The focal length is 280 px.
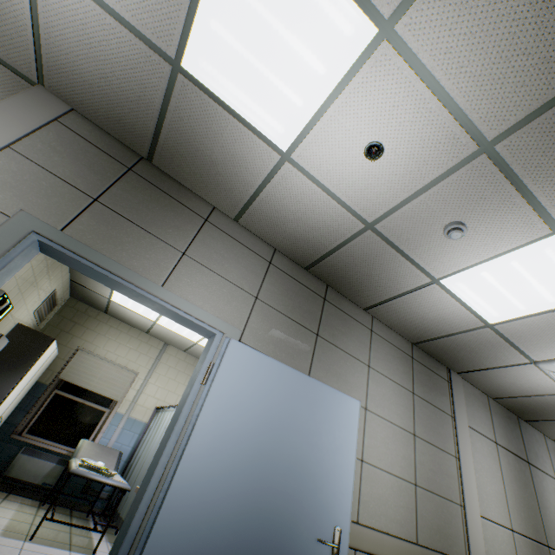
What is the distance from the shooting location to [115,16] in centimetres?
188

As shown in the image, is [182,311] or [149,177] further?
[149,177]

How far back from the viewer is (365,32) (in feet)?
5.25

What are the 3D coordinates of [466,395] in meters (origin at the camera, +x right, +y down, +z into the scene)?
(2.86, 1.80, 4.21)

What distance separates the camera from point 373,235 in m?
2.68

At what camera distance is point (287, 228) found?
291 cm

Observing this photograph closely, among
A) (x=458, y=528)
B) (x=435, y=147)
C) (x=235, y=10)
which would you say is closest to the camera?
(x=235, y=10)

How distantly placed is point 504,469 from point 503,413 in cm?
95

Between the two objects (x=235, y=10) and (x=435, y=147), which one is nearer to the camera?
(x=235, y=10)

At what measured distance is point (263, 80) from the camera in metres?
1.92

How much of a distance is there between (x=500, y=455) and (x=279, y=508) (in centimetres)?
401

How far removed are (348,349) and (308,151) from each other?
7.13 ft

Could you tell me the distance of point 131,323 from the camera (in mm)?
6496

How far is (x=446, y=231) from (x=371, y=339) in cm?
166

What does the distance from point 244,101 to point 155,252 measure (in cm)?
140

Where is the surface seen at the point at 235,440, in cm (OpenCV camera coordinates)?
(-31, 120, 203)

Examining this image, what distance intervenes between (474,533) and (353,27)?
4917 mm

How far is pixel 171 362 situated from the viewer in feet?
22.3

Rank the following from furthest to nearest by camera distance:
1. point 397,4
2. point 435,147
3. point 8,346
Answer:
point 8,346 > point 435,147 > point 397,4

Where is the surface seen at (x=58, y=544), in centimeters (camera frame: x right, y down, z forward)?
(-264, 322, 335)

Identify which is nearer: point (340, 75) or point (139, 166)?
point (340, 75)

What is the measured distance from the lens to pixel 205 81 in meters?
2.03

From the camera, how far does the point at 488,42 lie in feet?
4.91
